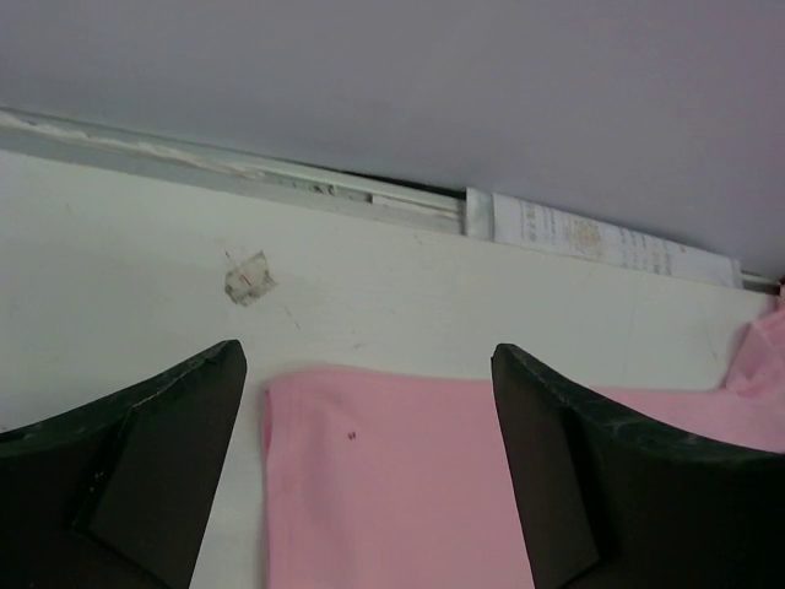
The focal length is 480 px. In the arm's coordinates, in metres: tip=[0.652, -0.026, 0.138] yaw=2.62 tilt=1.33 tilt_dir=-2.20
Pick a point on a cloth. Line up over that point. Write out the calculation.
Cloth: at (390, 487)
Spot straight below the gripper: (281, 415)
Gap right in the picture: about 0.061 m
Gap up in the picture: about -0.032 m
Picture right, in the arm's axes = (cos(yaw), sin(yaw)) = (cos(2.62), sin(2.62)) = (-0.867, 0.498)
Picture up, in the arm's axes = (-sin(yaw), cos(yaw)) = (-0.498, -0.867)
Move = gap right * picture right + gap up * picture up = 0.061 * (-0.867, 0.498) + (-0.032) * (-0.498, -0.867) = (-0.037, 0.058) m
Goal = tip + move = (0.652, -0.026) + (-0.037, 0.058) = (0.615, 0.032) m
Length of the move = sqrt((-0.037)^2 + 0.058^2) = 0.069 m
Lined up to begin with (within 0.02 m)? 0.069 >= 0.02, so no
